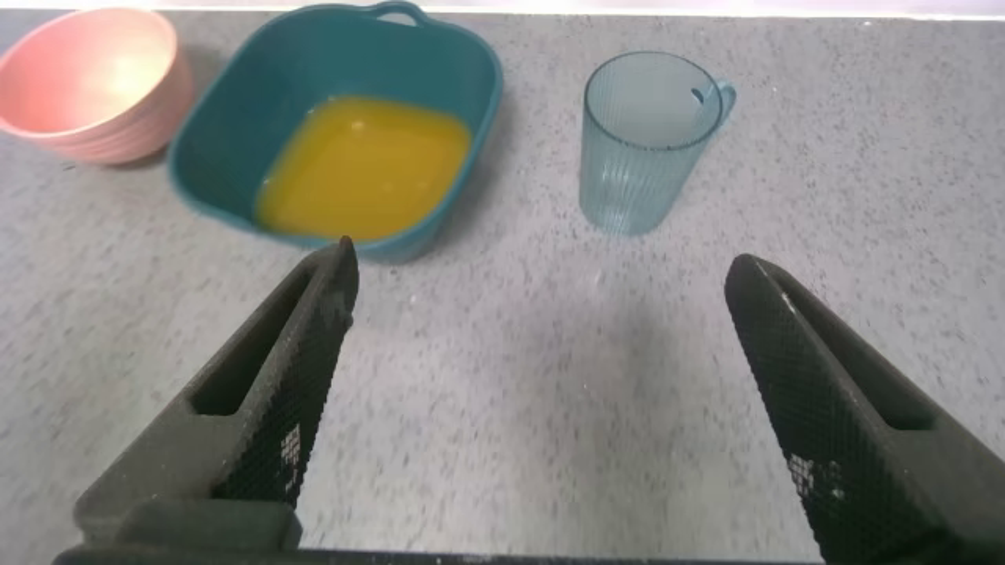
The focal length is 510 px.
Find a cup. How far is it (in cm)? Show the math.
Pixel: (657, 104)
Edge pixels: (585, 214), (683, 59)
Size in the image = √((683 − 585)² + (214 − 59)²) = 183 px
Real size ≈ 12.3 cm
Depth = focal length × real size ÷ size in the image = 510 × 12.3 ÷ 183 = 34.3 cm
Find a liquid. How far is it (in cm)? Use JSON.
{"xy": [371, 157], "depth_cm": 44.2}
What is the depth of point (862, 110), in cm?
44.2
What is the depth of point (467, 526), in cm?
31.1
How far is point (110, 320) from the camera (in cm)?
38.6
